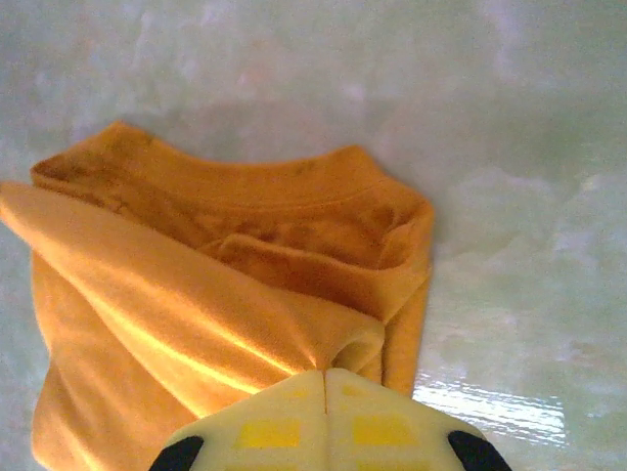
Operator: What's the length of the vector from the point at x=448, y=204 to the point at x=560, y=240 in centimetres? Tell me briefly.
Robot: Close to 3.9 centimetres.
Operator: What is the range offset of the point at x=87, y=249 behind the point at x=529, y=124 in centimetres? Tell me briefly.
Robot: I'd say 4.0 centimetres.
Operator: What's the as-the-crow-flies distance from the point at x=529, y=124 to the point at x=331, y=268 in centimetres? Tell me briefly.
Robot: Just about 8.7 centimetres.
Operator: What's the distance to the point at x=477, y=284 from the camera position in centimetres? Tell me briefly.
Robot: Roughly 15.0 centimetres.
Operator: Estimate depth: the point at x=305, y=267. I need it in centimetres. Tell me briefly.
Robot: Approximately 16.8 centimetres.
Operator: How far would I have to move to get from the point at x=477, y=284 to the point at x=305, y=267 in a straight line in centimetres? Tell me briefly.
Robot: That's roughly 6.8 centimetres.
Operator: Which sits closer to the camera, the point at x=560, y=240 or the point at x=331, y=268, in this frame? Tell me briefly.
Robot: The point at x=560, y=240 is closest.
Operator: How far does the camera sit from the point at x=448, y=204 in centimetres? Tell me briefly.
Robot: 15.0 centimetres, roughly.
